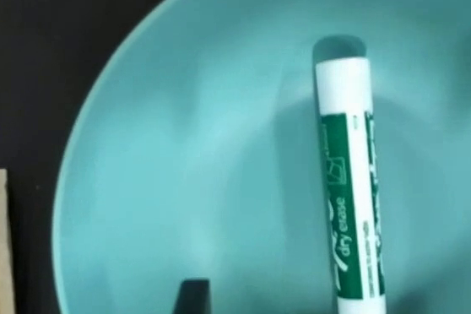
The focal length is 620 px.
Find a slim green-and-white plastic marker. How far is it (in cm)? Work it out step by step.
Location: (353, 198)
Edge pixels: (327, 221), (379, 217)
Apparent size = sqrt((379 - 327)^2 + (221 - 217)^2) = 52 px
True size ≈ 1.8 cm
Distance = focal length * true size / apparent size = 620 * 1.8 / 52 = 21.5 cm
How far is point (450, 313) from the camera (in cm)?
23.1
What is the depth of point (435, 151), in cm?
22.3
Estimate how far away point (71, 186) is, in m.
0.175
